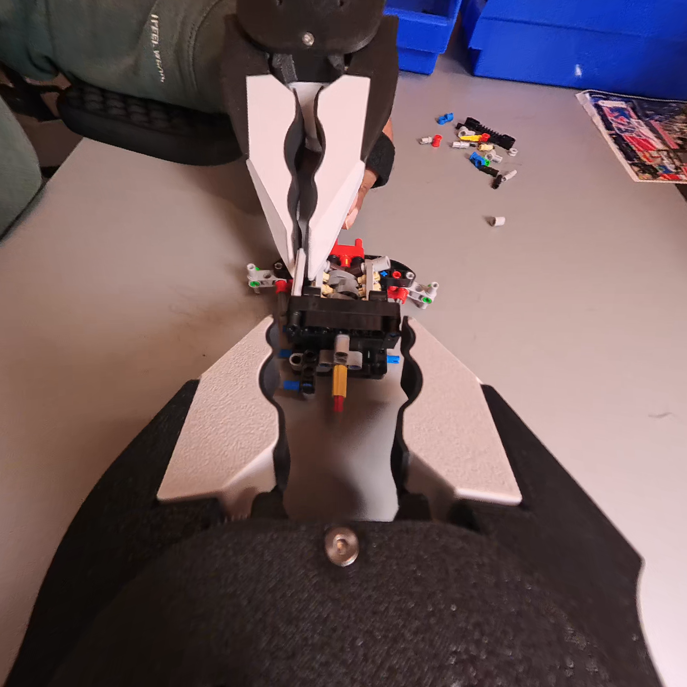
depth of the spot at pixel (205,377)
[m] Around 0.09 m.
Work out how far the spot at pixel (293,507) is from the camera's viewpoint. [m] Approximately 0.14 m.
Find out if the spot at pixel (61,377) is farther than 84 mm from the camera Yes.
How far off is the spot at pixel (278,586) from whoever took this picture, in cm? 4 cm from the camera.
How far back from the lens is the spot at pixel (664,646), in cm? 13 cm or so.
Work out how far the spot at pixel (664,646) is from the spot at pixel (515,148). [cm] 36 cm
